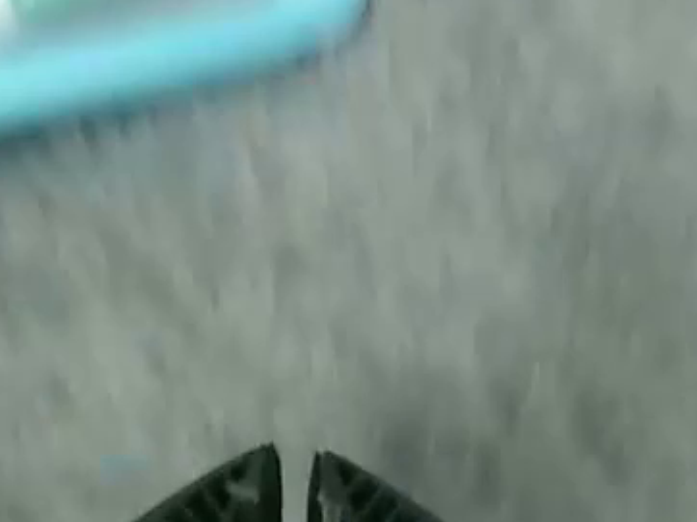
the depth at the point at [380, 355], in inches? Format: JSON

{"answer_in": 7.7}

Please report the distance between the lens and the point at [638, 390]. (Unit: inches) Format: JSON

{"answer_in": 8.2}

In this picture, how far from the camera is the point at [351, 519], in inches? Format: JSON

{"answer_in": 4.4}

So how far away from us is the point at [570, 365] in this picture, in inches? Format: JSON

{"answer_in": 8.1}

I'd like to know the distance between the point at [380, 355] and the point at [413, 339]. (Unit: inches) Format: JSON

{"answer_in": 0.3}

Guess how far the point at [436, 445] is from the lens. (Unit: inches) Format: JSON

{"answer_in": 7.6}

How far off is the point at [330, 266] from whoever took this picture, in inches? Format: JSON

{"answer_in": 7.7}

